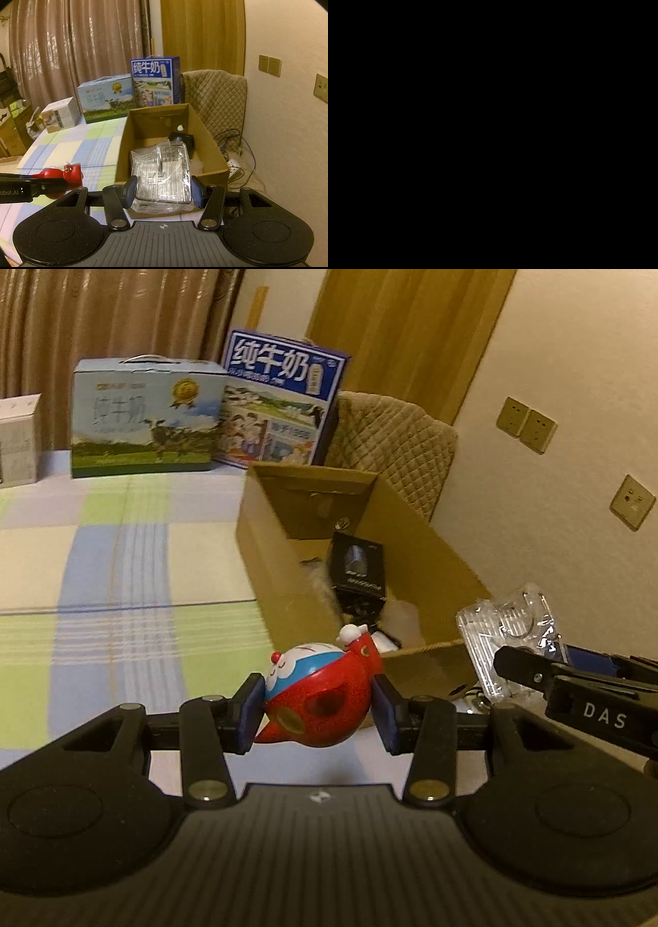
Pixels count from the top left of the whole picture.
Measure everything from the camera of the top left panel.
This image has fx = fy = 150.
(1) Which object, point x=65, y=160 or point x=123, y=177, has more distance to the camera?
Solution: Point x=65, y=160
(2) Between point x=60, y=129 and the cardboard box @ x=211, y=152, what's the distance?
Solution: 0.760 m
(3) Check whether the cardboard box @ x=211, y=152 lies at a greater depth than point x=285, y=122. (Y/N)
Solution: N
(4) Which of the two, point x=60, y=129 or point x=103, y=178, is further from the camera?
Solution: Point x=60, y=129
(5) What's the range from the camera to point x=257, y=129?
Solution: 0.774 m
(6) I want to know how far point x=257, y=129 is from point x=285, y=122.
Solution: 0.233 m
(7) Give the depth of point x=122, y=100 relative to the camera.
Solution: 0.707 m
